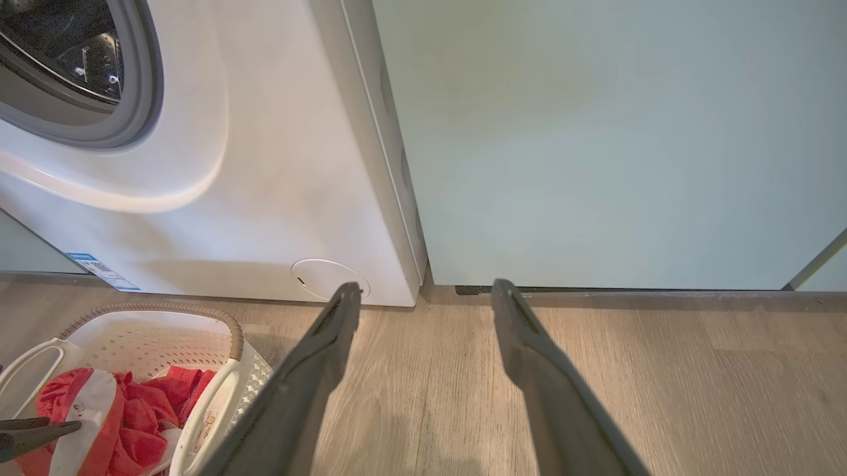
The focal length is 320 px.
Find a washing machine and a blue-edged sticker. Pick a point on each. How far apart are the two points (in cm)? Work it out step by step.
Washing machine: pixel (204, 172), depth ≈ 33.0 cm
Blue-edged sticker: pixel (83, 258), depth ≈ 51.0 cm
Difference across the image ≈ 35.0 cm
Depth difference = 51.0 - 33.0 = 18.0 cm
Straight-line distance = √(difference across the image² + depth difference²) = √(35.0² + 18.0²) = 39.4 cm
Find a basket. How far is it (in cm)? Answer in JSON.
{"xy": [136, 338], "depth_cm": 42.5}
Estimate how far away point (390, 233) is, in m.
0.35
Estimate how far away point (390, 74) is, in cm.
22.0
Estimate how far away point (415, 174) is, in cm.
28.3
